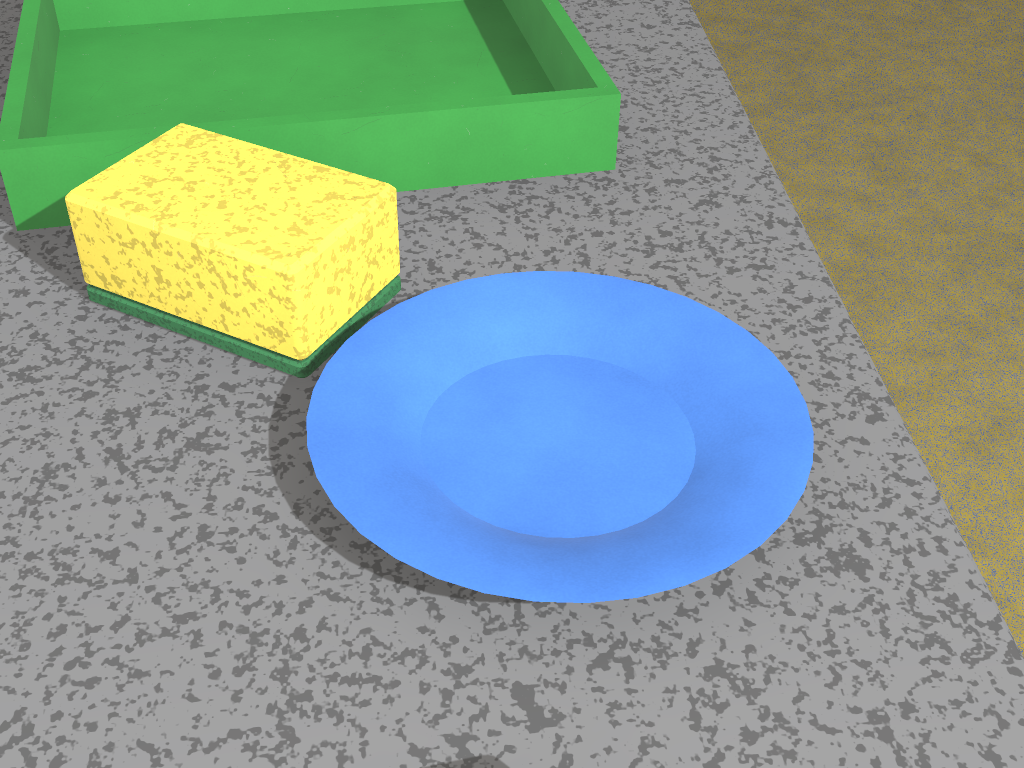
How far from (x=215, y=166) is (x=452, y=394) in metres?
0.110

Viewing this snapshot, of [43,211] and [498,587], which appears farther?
[43,211]

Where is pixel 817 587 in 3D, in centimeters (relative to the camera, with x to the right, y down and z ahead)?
(7.8, 5.2, 31.3)

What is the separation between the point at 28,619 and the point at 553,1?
345 mm

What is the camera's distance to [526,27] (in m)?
0.562

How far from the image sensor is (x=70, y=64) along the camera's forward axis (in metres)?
0.538

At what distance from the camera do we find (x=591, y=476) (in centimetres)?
33.8

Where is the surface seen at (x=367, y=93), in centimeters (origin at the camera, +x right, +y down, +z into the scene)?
(-6.1, -12.3, 52.1)

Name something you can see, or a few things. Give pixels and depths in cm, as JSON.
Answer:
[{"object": "plate", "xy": [560, 436], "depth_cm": 35.1}]

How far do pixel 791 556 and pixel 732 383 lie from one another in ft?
0.196

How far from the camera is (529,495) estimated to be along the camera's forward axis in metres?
0.332

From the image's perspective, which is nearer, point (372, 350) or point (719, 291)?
point (372, 350)

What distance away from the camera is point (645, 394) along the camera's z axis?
1.200 ft

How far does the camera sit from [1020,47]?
261.8 cm

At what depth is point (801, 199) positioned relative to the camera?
2.108 meters

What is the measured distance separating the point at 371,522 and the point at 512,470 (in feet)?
0.157

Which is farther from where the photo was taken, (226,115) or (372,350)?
(226,115)

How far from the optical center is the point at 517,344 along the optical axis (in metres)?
0.380
